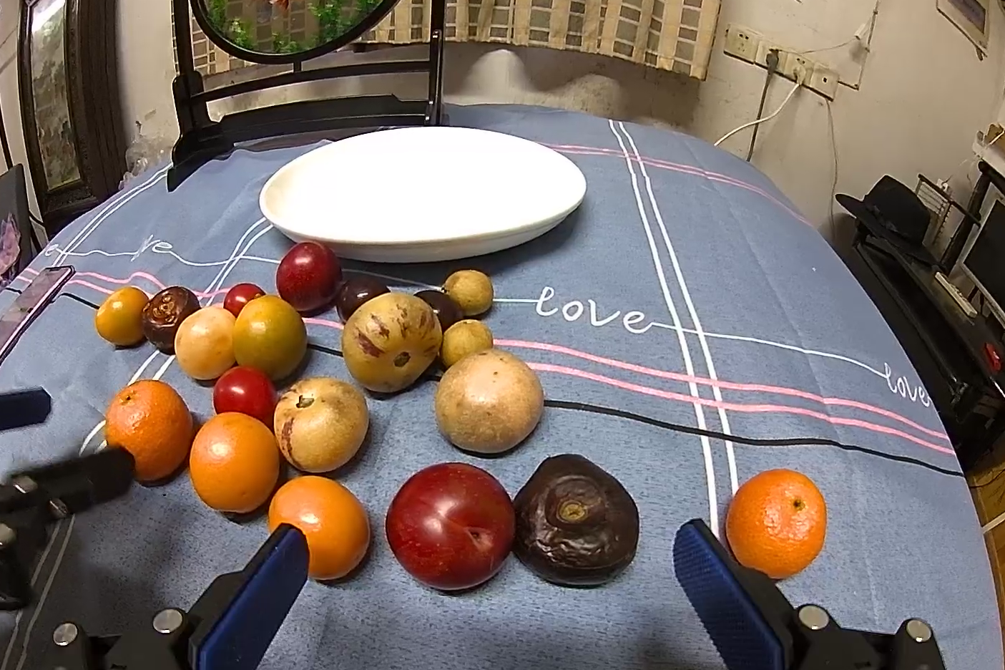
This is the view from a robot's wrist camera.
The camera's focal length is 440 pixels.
Is the red plum narrow enough for the robot's fingers, which open to 8 cm? Format: JSON
Answer: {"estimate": true}
Given that the empty white oval plate at pixel (x=426, y=191) won't move, must the small orange at pixel (x=775, y=522) go left or right to reach it? Format: JSON
Answer: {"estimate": "left"}
The red plum is fixed in place; which horizontal direction should the small orange at pixel (x=775, y=522) be shifted to reach it? Format: JSON
Answer: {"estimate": "left"}
Using the small orange at pixel (x=775, y=522) as the baseline, is the empty white oval plate at pixel (x=426, y=191) closer to the camera or farther from it? Format: JSON
Answer: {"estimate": "farther"}
The dark wrinkled passion fruit at pixel (x=576, y=519) is fixed in place; which horizontal direction should the small orange at pixel (x=775, y=522) be shifted to reach it? Format: JSON
Answer: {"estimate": "left"}
When the empty white oval plate at pixel (x=426, y=191) is the comparison point, does the dark wrinkled passion fruit at pixel (x=576, y=519) sit closer to the camera or farther from it? Format: JSON
Answer: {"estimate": "closer"}
The red plum stays put while the empty white oval plate at pixel (x=426, y=191) is moved to it. Is that move closer to the camera or farther from the camera? Format: JSON
Answer: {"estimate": "closer"}
